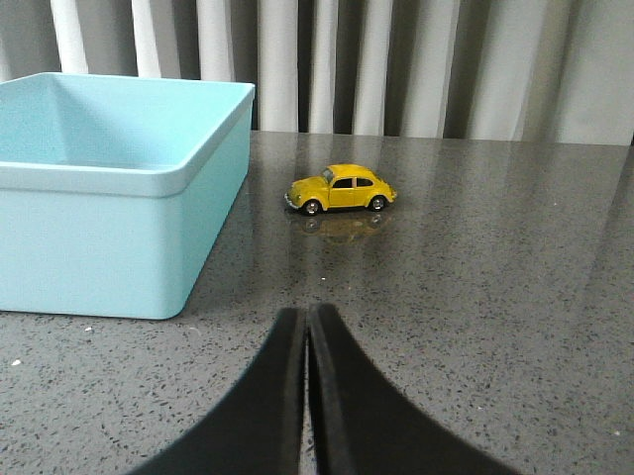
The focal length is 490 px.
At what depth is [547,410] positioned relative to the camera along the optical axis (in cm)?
26.5

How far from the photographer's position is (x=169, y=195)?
0.271 m

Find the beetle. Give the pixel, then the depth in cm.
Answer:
(339, 189), 46.7 cm

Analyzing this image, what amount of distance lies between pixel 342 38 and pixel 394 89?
0.110 metres

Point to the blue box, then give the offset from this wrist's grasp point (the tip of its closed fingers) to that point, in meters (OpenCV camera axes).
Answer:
(110, 178), offset (-0.109, -0.054, 0.144)

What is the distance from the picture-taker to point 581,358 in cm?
30.4

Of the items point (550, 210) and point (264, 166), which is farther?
point (264, 166)

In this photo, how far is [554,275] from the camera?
15.35 inches

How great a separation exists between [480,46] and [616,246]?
0.384 metres

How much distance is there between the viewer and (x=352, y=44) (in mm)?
719

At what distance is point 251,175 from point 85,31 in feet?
1.172

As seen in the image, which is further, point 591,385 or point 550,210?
point 550,210

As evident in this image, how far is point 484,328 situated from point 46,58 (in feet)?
2.476

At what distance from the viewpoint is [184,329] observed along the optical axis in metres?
0.309

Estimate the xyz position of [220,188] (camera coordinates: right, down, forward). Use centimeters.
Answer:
(-8.1, -2.4, 40.6)

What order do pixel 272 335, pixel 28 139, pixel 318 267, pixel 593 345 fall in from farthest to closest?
pixel 28 139, pixel 318 267, pixel 593 345, pixel 272 335

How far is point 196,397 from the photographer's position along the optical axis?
261 mm

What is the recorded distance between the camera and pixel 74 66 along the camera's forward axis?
0.719 m

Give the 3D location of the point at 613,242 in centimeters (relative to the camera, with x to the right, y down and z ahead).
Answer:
(26.9, 2.3, 44.8)
